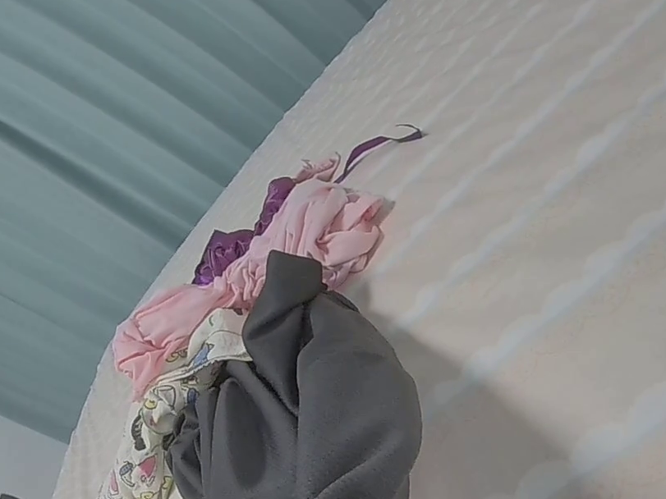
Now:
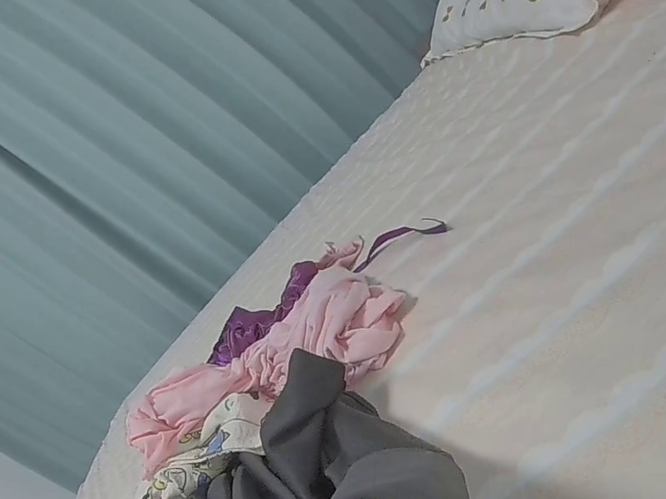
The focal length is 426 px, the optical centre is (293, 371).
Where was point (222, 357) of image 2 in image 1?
[204, 278]
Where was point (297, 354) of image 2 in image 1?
[275, 254]
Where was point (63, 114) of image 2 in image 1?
[25, 59]
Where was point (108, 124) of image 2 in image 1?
[73, 65]
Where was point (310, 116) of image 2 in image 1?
[282, 43]
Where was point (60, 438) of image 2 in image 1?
[50, 392]
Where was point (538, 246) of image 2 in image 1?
[512, 142]
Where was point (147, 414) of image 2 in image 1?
[133, 337]
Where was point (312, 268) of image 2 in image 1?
[289, 183]
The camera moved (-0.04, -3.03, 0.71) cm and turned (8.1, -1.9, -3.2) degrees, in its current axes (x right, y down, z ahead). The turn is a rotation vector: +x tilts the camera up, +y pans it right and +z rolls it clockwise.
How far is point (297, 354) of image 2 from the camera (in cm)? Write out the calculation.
In image 1: (275, 254)
Lens distortion: small
With the camera's turn undone = (275, 254) rotated by (-8.1, 1.9, 3.2) degrees = (294, 316)
Disparity in y = 316 − 354 = -38 px
Pixels from centre = 316 − 371 = -55 px
Depth = (focal length × move down − pixels from centre × move ahead) / disparity = (426 × (-3.03) − (-55) × 0.71) / (-38) = (-1290.78 − (-39.05)) / (-38) = -1251.73 / (-38) = 32.9 cm
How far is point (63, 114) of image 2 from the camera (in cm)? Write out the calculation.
In image 1: (25, 59)
Lens distortion: too large to triangulate
Depth by eye ≈ 130.5 cm
